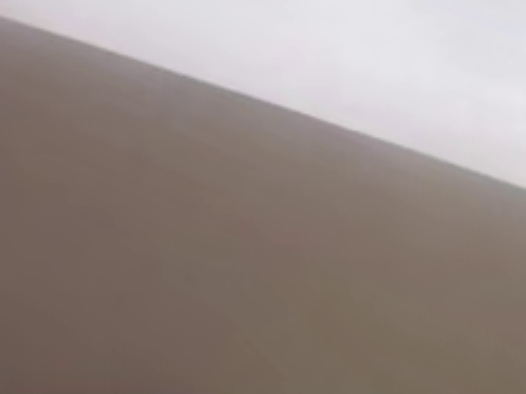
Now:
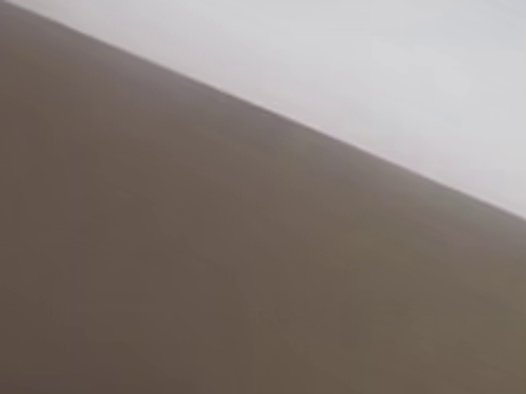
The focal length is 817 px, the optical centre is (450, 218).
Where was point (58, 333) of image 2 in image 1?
[15, 319]
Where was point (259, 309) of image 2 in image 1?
[198, 277]
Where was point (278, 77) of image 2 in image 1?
[207, 43]
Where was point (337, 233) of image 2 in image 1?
[267, 198]
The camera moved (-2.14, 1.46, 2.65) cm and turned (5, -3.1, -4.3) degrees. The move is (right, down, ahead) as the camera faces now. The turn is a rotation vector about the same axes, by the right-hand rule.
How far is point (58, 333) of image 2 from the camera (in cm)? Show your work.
Same point in image 1: (15, 319)
Lens distortion: too large to triangulate
Estimated depth ≈ 39.2 cm
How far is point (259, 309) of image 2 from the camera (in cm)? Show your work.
Same point in image 1: (198, 277)
Lens distortion: too large to triangulate
Estimated depth ≈ 43.6 cm
